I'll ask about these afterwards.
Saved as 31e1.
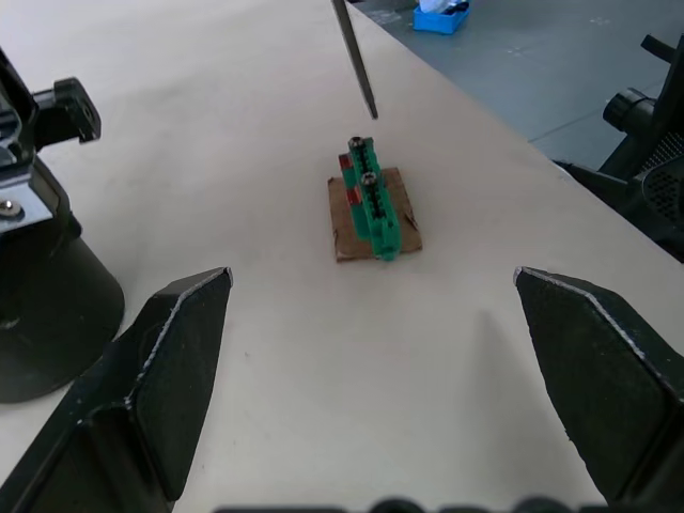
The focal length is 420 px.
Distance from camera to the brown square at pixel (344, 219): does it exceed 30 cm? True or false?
false
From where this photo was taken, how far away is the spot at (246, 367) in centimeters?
11.5 cm
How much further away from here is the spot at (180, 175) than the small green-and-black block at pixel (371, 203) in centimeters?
4.3 cm
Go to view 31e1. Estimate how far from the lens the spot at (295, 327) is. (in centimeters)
12.2 cm
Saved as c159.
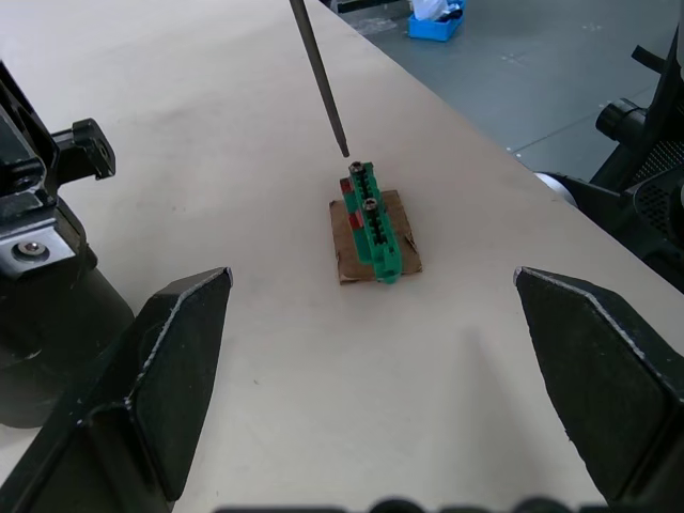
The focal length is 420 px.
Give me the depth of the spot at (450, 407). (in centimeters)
11.1 cm
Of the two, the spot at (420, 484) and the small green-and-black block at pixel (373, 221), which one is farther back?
the small green-and-black block at pixel (373, 221)
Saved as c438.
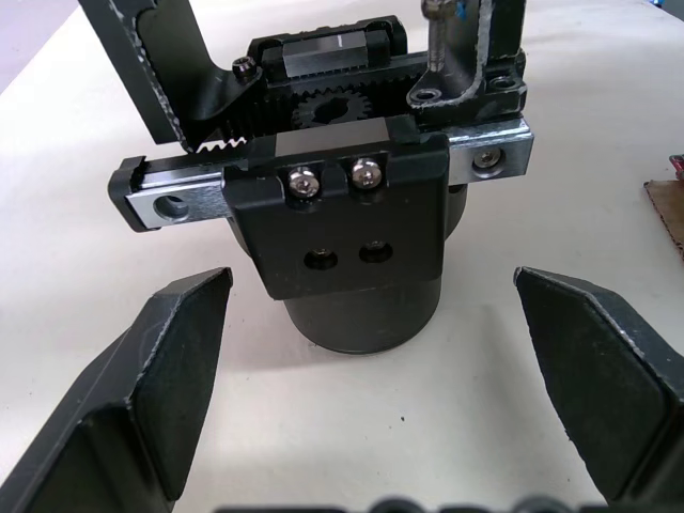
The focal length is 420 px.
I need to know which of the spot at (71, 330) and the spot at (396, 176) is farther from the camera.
the spot at (71, 330)
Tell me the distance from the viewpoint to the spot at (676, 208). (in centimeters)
12.7 cm
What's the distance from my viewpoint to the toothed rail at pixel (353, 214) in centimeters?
6.7 cm
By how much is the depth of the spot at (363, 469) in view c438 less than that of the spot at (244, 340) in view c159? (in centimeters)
3.4 cm
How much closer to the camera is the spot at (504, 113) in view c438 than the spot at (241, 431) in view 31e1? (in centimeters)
3.4 cm
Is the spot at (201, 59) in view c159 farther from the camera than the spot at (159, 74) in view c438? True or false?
true
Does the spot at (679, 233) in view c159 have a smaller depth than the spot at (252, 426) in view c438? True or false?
false
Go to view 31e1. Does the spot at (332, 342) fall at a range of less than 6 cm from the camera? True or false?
false
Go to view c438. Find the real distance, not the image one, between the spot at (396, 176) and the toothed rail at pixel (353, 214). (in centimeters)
0.9 cm
